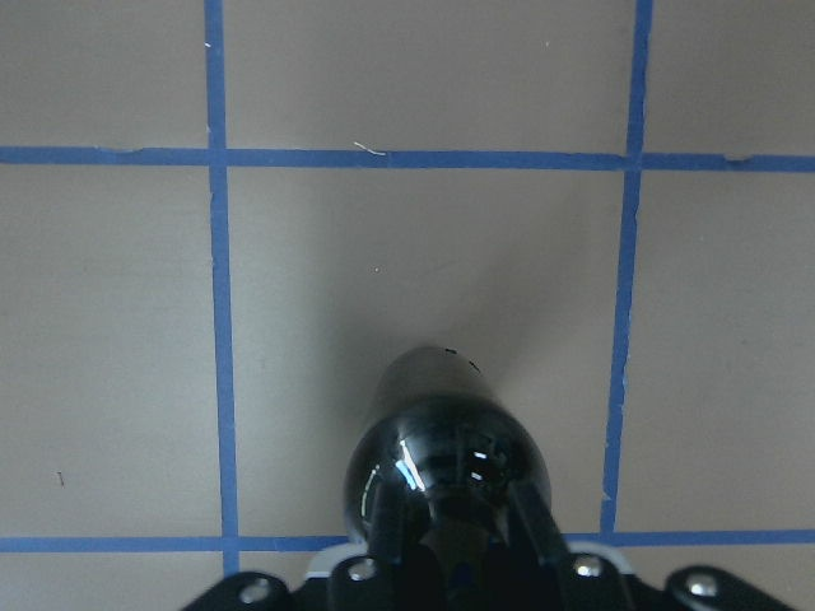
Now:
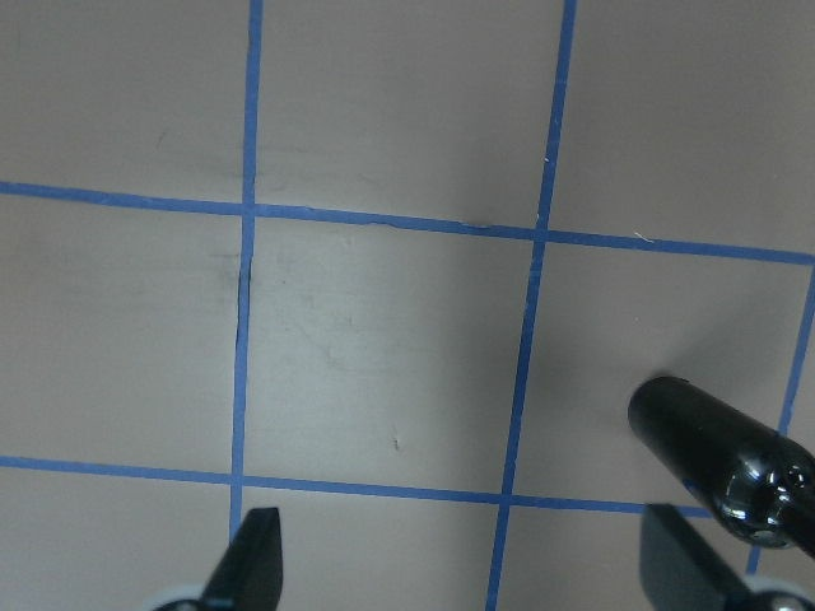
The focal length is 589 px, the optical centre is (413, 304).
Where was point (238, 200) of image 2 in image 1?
out of view
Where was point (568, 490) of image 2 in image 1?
[318, 524]
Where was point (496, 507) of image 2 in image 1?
[218, 555]
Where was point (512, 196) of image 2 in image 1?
[167, 103]
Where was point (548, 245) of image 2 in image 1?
[230, 170]
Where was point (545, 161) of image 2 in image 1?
[207, 47]
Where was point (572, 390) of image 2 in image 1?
[300, 378]
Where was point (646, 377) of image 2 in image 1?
[402, 349]
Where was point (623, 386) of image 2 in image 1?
[374, 367]
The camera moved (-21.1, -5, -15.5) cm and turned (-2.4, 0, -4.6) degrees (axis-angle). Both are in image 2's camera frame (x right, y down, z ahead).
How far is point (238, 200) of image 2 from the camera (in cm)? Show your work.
Match in image 1: out of view, so can't triangulate
Depth by eye ≈ 47.9 cm
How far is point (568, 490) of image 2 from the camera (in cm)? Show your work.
Match in image 1: (318, 524)
Lens distortion: small
Corrected for the turn = (318, 524) rotated by (2.4, 0, 4.6) degrees = (303, 488)
Parallax in x = 303 - 568 = -265 px
Pixels from centre = 303 - 413 = -110 px
Depth = (focal length · move right - pixels from centre · move ahead) / parallax = (589 · (-21.1) - (-110) · (-15.5)) / (-265) = (-12427.9 - 1705) / (-265) = -14132.9 / (-265) = 53.3 cm
